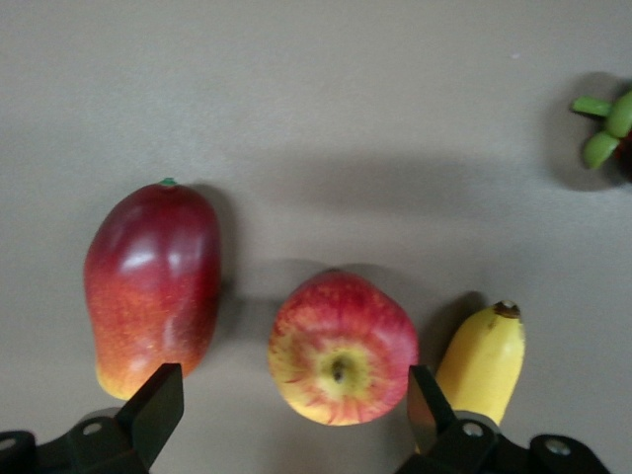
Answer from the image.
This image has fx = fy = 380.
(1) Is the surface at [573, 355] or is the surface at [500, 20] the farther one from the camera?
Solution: the surface at [573, 355]
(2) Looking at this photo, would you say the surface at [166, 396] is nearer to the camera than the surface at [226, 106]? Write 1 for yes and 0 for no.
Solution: 1
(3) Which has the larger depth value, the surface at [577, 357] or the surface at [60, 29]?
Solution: the surface at [577, 357]
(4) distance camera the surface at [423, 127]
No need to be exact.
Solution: 8 inches
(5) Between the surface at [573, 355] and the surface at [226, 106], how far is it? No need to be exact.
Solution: 10 inches
